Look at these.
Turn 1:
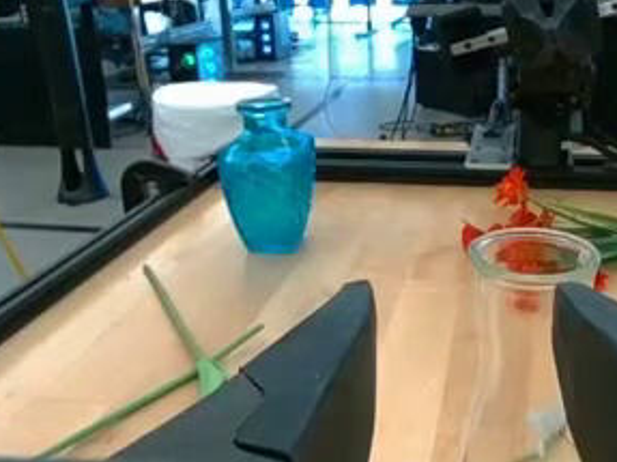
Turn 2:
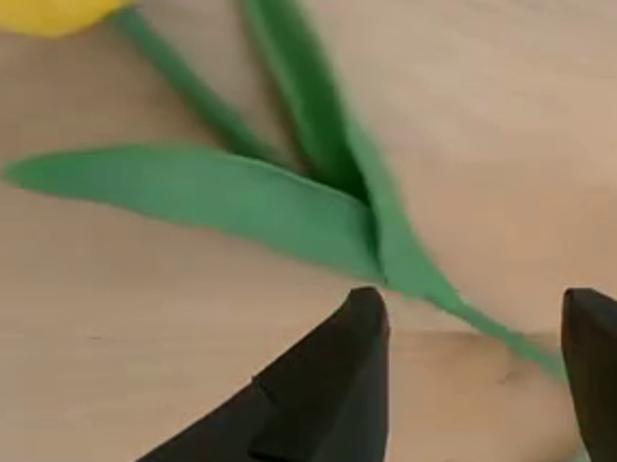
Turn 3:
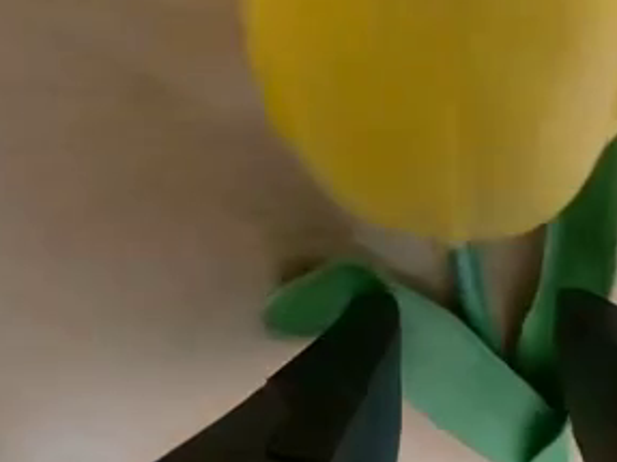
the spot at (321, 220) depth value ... 9.4 centimetres
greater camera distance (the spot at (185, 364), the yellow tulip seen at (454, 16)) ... the spot at (185, 364)
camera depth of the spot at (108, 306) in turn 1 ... 54.5 centimetres
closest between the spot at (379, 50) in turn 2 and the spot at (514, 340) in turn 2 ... the spot at (379, 50) in turn 2
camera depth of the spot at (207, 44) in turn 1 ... 534.5 centimetres
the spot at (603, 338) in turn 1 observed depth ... 8.3 centimetres
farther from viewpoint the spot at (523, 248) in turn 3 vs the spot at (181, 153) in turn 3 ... the spot at (523, 248) in turn 3
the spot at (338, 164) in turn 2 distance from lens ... 15.9 centimetres
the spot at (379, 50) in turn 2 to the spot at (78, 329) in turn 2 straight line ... 8.7 centimetres
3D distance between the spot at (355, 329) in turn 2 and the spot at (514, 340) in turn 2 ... 14.0 centimetres
